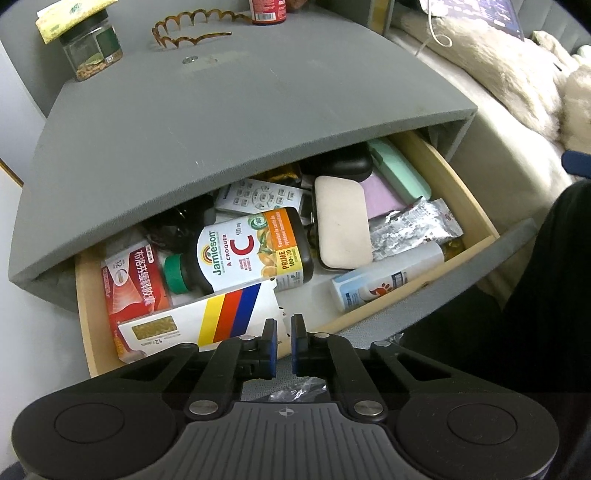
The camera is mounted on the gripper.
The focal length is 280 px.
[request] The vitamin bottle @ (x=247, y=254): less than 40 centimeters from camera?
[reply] Yes
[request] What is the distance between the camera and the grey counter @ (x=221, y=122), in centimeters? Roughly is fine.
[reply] 21 centimeters
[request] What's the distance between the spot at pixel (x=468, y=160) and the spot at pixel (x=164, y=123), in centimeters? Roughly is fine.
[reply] 40 centimeters
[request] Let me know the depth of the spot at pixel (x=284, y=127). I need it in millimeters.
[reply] 206 millimeters
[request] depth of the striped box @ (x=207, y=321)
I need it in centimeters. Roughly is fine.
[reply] 23 centimeters
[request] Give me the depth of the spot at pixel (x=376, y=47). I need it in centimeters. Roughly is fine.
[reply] 27 centimeters
